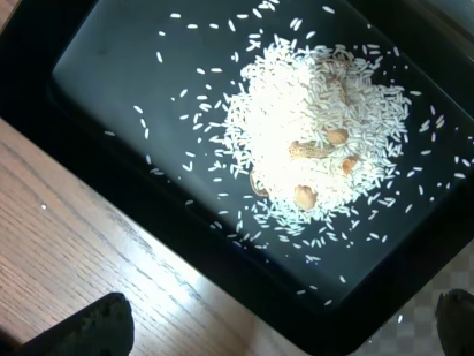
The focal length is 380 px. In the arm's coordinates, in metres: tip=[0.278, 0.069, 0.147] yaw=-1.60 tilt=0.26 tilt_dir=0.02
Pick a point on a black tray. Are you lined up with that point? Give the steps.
Black tray: at (74, 69)
Going straight down, the gripper lands at: (284, 184)
Gap right in the picture ≈ -0.135 m
Gap up in the picture ≈ 0.072 m
Picture right, in the arm's axes = (cos(yaw), sin(yaw)) = (cos(-1.60), sin(-1.60)) = (-0.029, -1.000)
Picture up, in the arm's axes = (-sin(yaw), cos(yaw)) = (1.000, -0.029)
Move = gap right * picture right + gap up * picture up = -0.135 * (-0.029, -1.000) + 0.072 * (1.000, -0.029) = (0.076, 0.133) m
Target = tip + move = (0.278, 0.069) + (0.076, 0.133) = (0.354, 0.202) m
Length of the move = sqrt(0.076^2 + 0.133^2) = 0.153 m
Lined up (within 0.02 m)? 0.153 >= 0.02, so no
